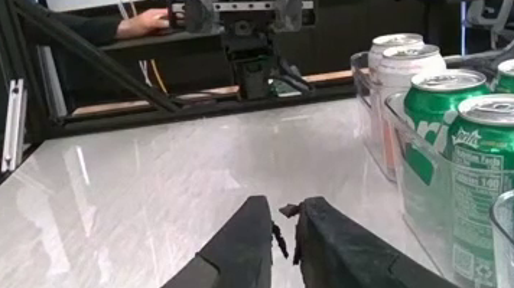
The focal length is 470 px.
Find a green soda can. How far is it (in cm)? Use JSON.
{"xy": [442, 88], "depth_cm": 34.4}
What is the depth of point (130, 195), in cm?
52.0
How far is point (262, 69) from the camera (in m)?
0.750
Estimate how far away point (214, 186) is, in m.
0.516
